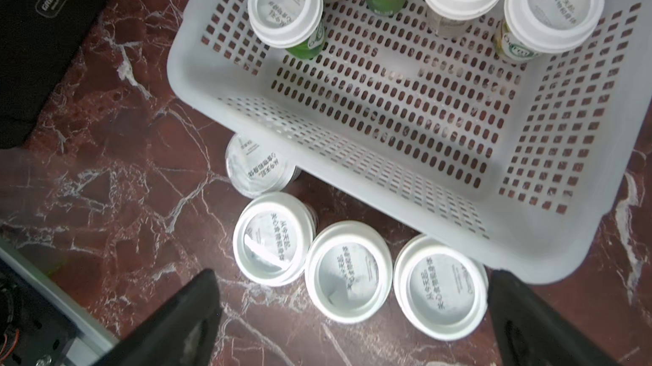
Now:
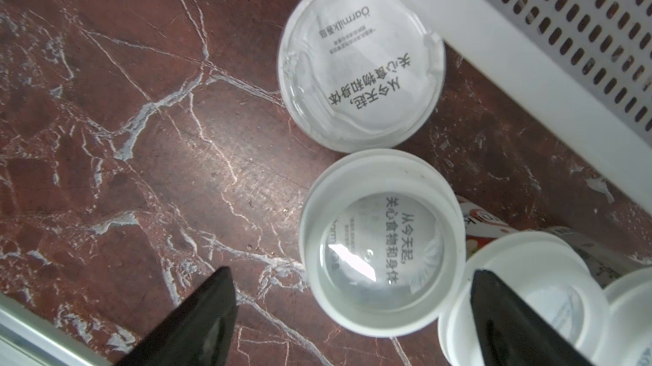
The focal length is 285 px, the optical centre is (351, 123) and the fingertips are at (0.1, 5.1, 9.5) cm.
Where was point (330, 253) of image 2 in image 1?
[247, 248]
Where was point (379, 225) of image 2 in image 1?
[271, 230]
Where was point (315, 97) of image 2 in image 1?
[242, 174]
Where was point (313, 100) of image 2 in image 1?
[241, 176]
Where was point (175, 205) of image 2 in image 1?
[195, 255]
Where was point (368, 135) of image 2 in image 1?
[266, 187]
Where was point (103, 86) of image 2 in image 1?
[162, 193]
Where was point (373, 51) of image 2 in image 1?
[262, 152]
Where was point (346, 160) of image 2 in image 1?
[253, 200]
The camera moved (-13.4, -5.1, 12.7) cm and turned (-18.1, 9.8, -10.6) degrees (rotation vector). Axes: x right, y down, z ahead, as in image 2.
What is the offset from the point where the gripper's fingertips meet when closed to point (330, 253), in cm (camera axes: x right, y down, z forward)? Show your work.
Match in image 1: (247, 248)
Lens distortion: small
Corrected for the turn = (247, 248) rotated by (18.1, -9.8, 10.6) degrees = (184, 132)
Parallax in x = 184 - 330 = -146 px
Pixels from centre = 184 - 351 = -167 px
Depth = (focal length × move right - pixels from centre × move ahead) / parallax = (285 × (-13.4) - (-167) × 12.7) / (-146) = (-3819 - (-2120.9)) / (-146) = -1698.1 / (-146) = 11.6 cm
Right of the camera ≈ -0.9 cm
Down from the camera ≈ 4.9 cm
From the fingertips = (right, down, depth) - fingertips = (-0.9, 4.9, 11.6) - (0.1, 5.1, 9.5) = (-1.0, -0.2, 2.1) cm
Between the fingers? no
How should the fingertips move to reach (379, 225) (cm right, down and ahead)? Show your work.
Match in image 1: (271, 230)
Lens distortion: small
Corrected for the turn = (271, 230) rotated by (18.1, -9.8, 10.6) degrees = (211, 119)
Parallax in x = 211 - 379 = -168 px
Pixels from centre = 211 - 351 = -140 px
Depth = (focal length × move right - pixels from centre × move ahead) / parallax = (285 × (-13.4) - (-140) × 12.7) / (-168) = (-3819 - (-1778)) / (-168) = -2041 / (-168) = 12.1 cm
Right of the camera ≈ 1.2 cm
Down from the camera ≈ 4.1 cm
From the fingertips = (right, down, depth) - fingertips = (1.2, 4.1, 12.1) - (0.1, 5.1, 9.5) = (1.1, -1.0, 2.6) cm
Between the fingers? no
